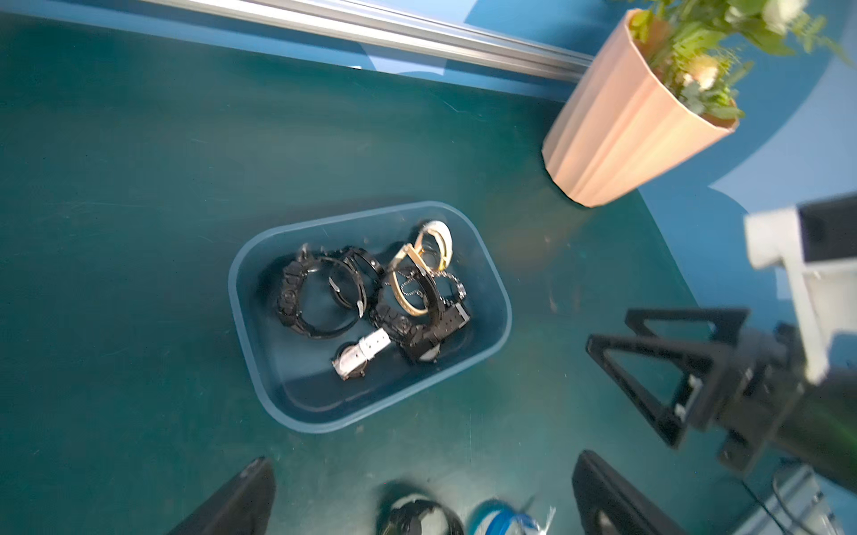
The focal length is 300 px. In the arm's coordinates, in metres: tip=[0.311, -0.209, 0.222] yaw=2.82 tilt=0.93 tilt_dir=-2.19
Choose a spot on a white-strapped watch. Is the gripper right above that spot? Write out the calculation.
White-strapped watch: at (360, 353)
Going straight down, the gripper lands at: (340, 431)
Offset right in the picture: about 0.003 m
Offset up in the picture: about 0.056 m
Picture right, in the arm's axes = (cos(yaw), sin(yaw)) = (cos(2.82), sin(2.82)) = (-0.949, 0.316)
Picture up, in the arm's axes = (-sin(yaw), cos(yaw)) = (-0.316, -0.949)
Move = offset right * picture right + offset up * picture up = 0.003 * (-0.949, 0.316) + 0.056 * (-0.316, -0.949) = (-0.021, -0.052) m
New position = tip + move = (0.311, -0.209) + (-0.021, -0.052) = (0.290, -0.261) m
Distance to move = sqrt((-0.021)^2 + (-0.052)^2) = 0.056 m
Lined up (within 0.02 m)? 0.056 >= 0.02, so no
